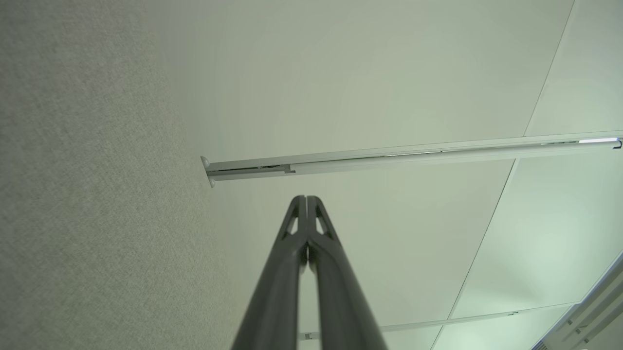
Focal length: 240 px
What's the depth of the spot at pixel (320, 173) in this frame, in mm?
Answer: 804 mm
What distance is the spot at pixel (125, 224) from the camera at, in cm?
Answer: 19.9 cm
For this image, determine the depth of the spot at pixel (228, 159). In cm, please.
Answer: 74.8 cm
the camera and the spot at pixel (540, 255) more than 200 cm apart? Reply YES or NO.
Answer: NO
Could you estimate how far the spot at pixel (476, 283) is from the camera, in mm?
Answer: 1188 mm
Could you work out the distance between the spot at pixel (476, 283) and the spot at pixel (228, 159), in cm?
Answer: 131.5 cm
